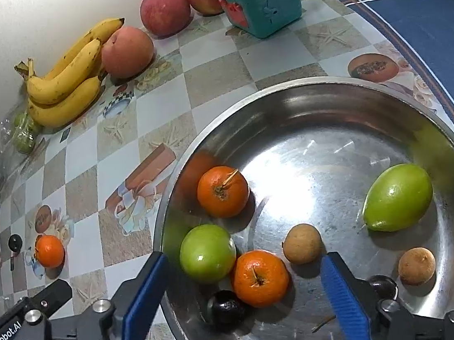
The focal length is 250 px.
**Explaining to a person looking back at the camera: is the green apple on their right or left relative to the green mango?**
right

**Of left or right, which half of the picture lacks the green mango?**
left

